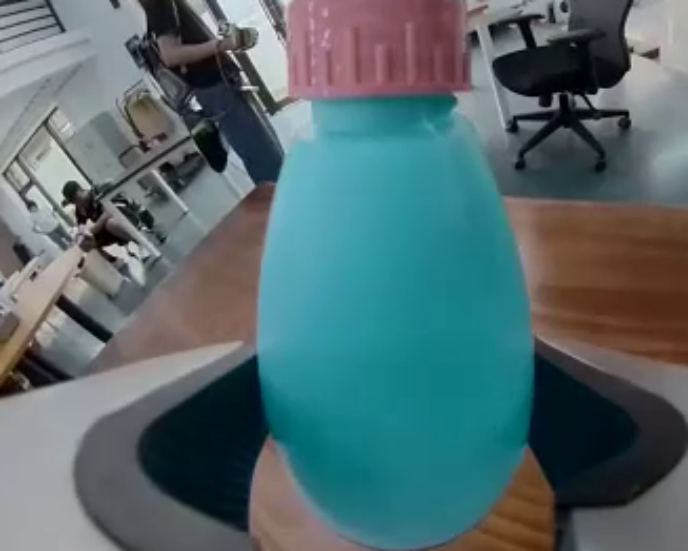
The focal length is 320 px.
* **point (249, 280) depth from viewpoint (inches):** 19.9
* **point (674, 108) farther than point (632, 232) by (inches):** 28.7
* **point (386, 329) camera range (inches):** 2.8
* **point (144, 280) z-depth (inches):** 102.9
* **point (606, 62) depth (from camera) (inches):** 31.0
* **line length point (116, 205) to point (632, 232) (inches):** 136.7
* **sensor-to-point (116, 205) distance (inches):** 105.6
* **point (606, 62) ↔ point (249, 280) distance (inches):** 56.8
